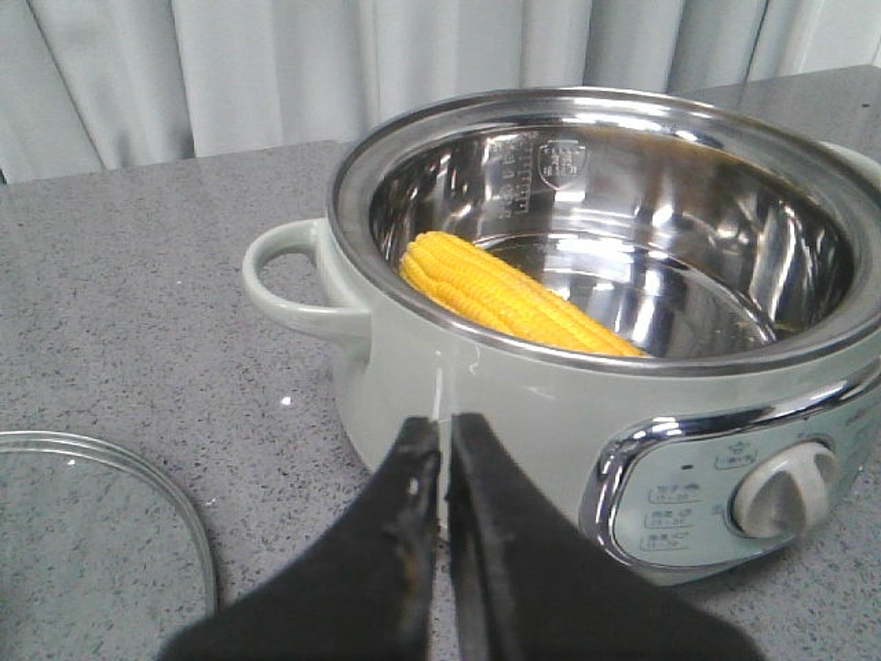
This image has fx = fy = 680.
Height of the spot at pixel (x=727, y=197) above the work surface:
10 centimetres
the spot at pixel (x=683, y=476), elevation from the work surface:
10 centimetres
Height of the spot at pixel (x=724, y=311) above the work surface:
6 centimetres
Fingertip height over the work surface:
18 centimetres
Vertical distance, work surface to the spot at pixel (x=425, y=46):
8 centimetres
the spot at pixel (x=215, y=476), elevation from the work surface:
0 centimetres
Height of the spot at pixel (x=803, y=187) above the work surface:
13 centimetres
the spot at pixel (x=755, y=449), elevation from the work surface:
11 centimetres
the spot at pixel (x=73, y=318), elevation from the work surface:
0 centimetres
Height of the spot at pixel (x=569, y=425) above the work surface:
11 centimetres
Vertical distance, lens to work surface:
28 centimetres
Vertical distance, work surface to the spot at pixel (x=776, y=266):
9 centimetres
